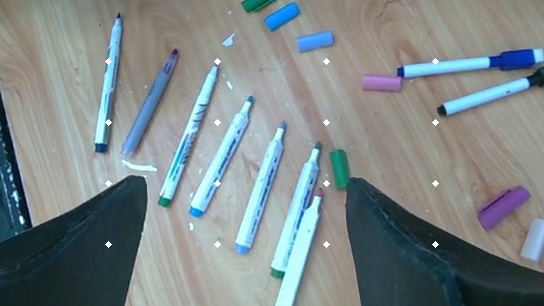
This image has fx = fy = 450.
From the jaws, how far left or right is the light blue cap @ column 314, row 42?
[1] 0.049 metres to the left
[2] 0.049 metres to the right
2
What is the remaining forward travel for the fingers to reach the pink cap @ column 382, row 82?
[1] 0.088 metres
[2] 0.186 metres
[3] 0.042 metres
2
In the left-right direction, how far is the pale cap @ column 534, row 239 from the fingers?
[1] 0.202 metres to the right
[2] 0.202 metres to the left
1
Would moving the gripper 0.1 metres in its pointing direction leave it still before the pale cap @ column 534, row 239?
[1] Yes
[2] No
2
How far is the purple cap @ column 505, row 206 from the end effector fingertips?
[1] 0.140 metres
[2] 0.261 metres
2
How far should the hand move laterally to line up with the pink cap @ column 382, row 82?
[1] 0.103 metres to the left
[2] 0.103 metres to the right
2
